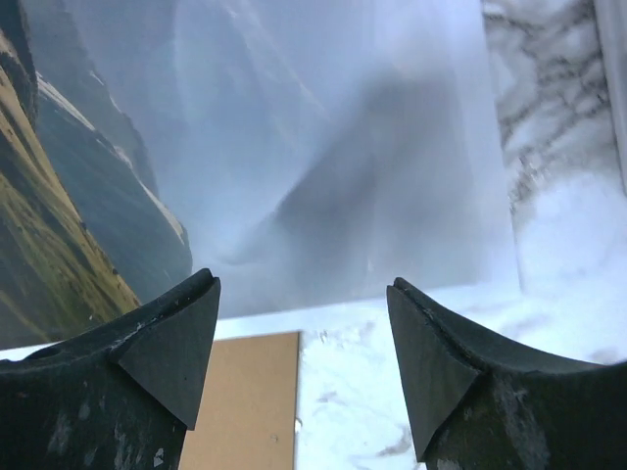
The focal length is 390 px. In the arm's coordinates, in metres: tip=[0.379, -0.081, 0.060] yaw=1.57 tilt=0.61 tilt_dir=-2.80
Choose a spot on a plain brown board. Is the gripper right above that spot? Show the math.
Plain brown board: at (245, 428)
Going straight down, the gripper lands at: (325, 251)
Offset right in the image ≈ -0.053 m
Offset up in the image ≈ -0.120 m
Image right, in the arm's axes = (cos(yaw), sin(yaw)) = (cos(1.57), sin(1.57)) = (0.001, 1.000)
Image up, in the arm's axes = (-sin(yaw), cos(yaw)) = (-1.000, 0.001)
Move = offset right · image right + offset up · image up = -0.053 · (0.001, 1.000) + (-0.120) · (-1.000, 0.001) = (0.120, -0.053) m
New position = tip + move = (0.379, -0.081) + (0.120, -0.053) = (0.499, -0.134) m
Length of the move = √(0.120² + (-0.053)²) = 0.131 m
Lined up (within 0.02 m)? 0.131 ≥ 0.02, so no
